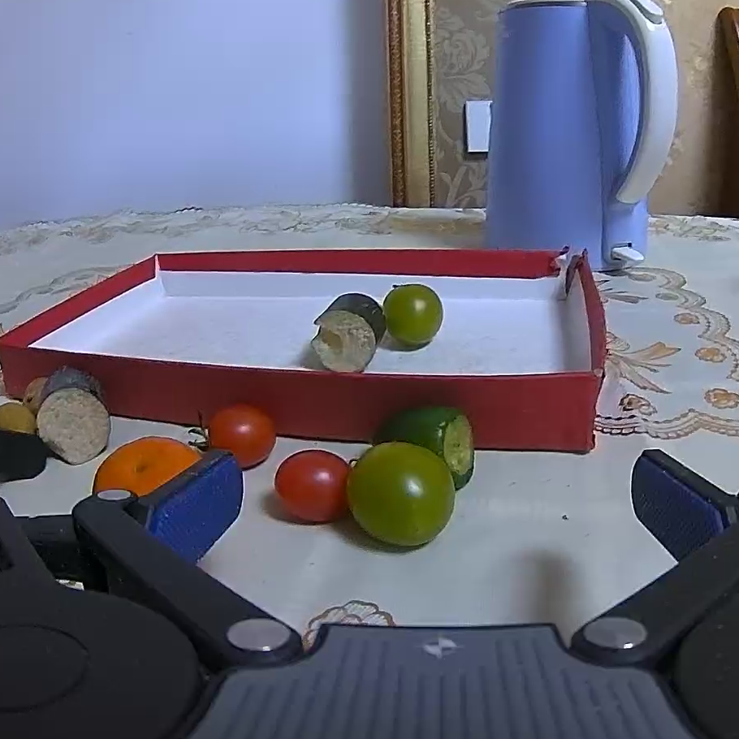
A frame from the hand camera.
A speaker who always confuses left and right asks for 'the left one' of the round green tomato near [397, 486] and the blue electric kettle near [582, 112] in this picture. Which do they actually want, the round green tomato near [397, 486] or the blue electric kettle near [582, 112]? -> The blue electric kettle.
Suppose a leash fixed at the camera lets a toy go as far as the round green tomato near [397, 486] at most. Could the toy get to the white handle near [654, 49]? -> No.
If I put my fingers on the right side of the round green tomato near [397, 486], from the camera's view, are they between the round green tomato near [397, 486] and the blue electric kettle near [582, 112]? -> Yes.
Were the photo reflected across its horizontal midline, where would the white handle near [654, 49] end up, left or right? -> Right.
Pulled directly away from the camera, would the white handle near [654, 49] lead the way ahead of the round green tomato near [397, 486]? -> Yes.
